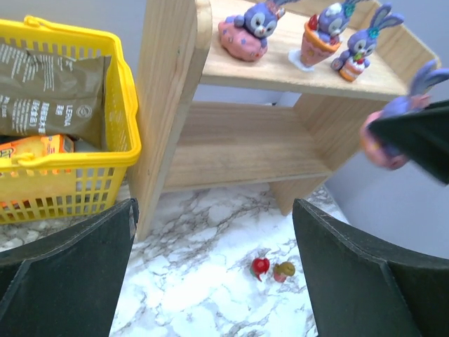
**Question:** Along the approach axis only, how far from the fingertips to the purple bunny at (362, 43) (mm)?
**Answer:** 268 millimetres

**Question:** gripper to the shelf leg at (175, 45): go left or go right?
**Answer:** left

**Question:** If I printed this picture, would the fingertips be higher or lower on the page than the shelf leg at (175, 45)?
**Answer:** lower

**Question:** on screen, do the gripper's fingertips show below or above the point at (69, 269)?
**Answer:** above

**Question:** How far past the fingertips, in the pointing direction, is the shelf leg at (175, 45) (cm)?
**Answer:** 20.1 centimetres

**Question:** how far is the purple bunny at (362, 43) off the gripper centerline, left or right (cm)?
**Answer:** right: 18.1 centimetres

